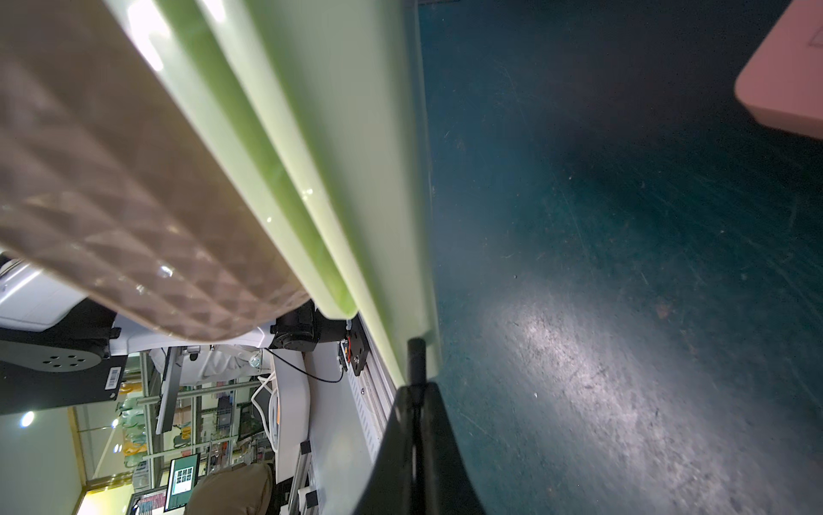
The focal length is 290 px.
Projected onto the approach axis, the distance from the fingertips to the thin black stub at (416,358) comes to 0.2in.
